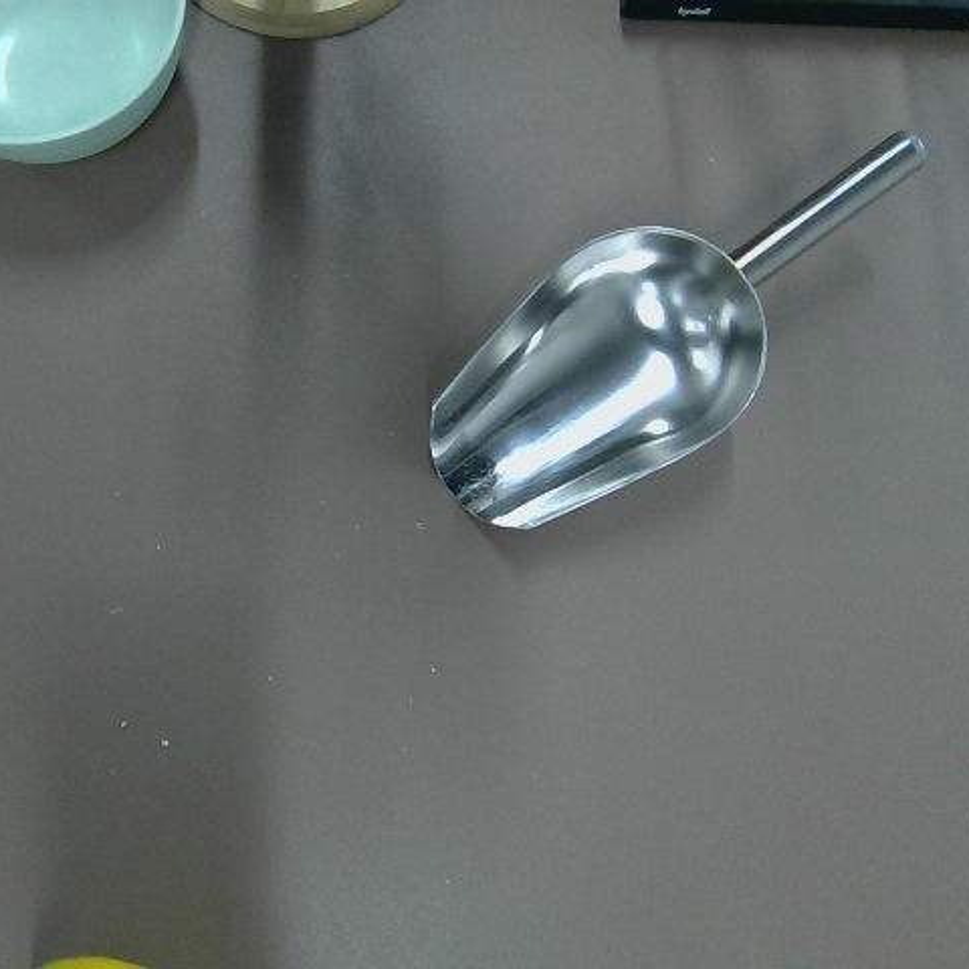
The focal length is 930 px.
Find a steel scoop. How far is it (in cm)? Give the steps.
Pixel: (628, 362)
Opposite edges: (641, 229), (735, 418)
Apparent size = sqrt((735 - 641)**2 + (418 - 229)**2) = 211 px
True size ~ 9.0 cm
Distance from the camera = focal length * true size / apparent size = 930 * 9.0 / 211 = 39.7 cm
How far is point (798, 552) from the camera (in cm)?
41.5
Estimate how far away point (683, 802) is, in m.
0.397
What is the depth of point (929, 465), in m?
0.422
